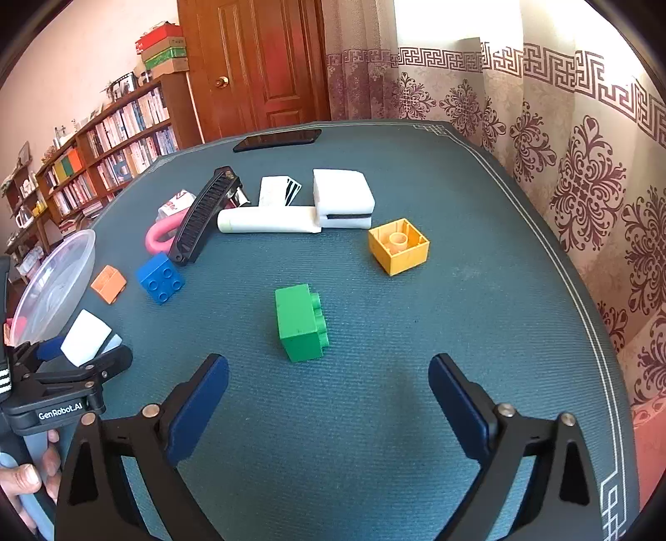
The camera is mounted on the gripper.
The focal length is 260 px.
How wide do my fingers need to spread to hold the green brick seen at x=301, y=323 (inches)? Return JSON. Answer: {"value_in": 1.0}
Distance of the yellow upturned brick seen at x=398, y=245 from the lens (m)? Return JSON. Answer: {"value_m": 0.170}
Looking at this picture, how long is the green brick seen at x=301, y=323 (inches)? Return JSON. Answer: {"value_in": 1.7}
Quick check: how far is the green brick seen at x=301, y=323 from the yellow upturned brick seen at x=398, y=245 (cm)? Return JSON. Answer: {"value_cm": 8.9}
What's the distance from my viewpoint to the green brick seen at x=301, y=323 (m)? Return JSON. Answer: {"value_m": 0.127}
